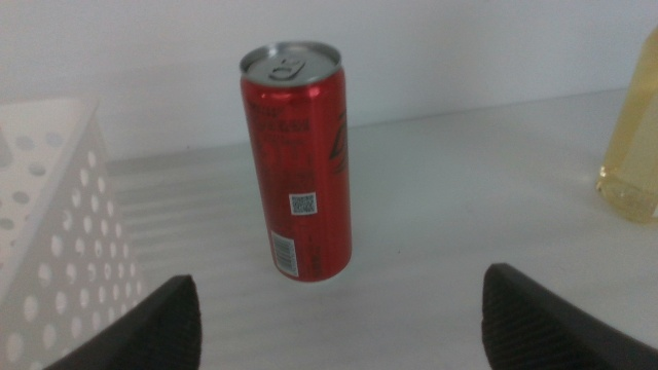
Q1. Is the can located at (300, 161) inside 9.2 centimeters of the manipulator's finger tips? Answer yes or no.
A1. No.

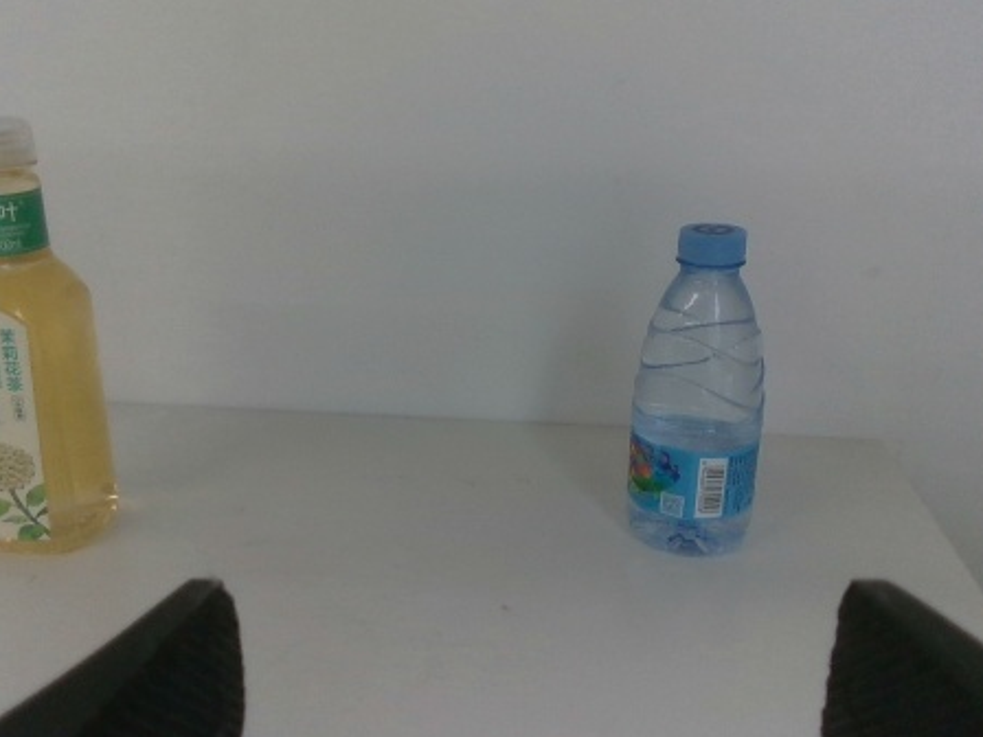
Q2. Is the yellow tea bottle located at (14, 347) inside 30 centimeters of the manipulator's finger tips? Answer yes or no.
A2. No.

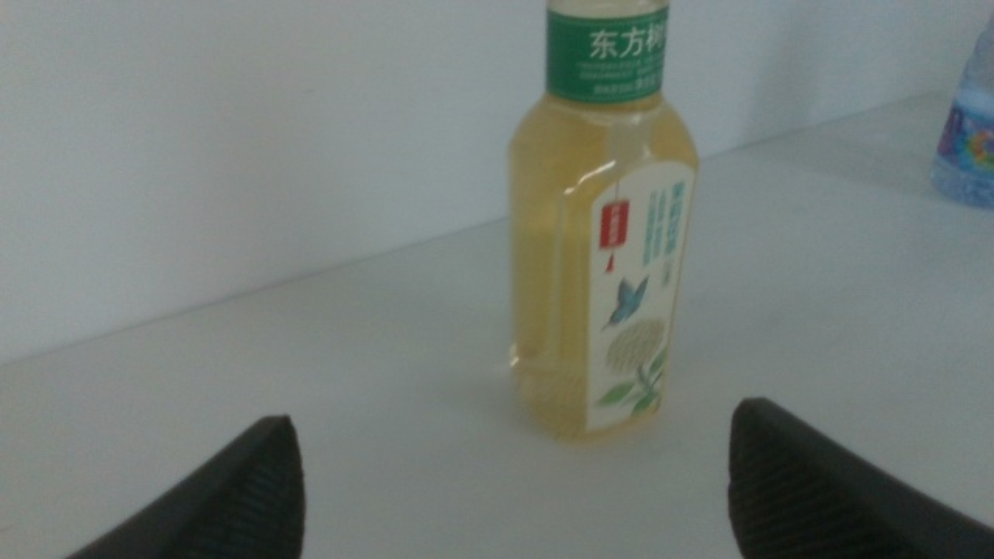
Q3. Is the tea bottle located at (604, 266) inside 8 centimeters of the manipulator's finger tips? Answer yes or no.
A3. No.

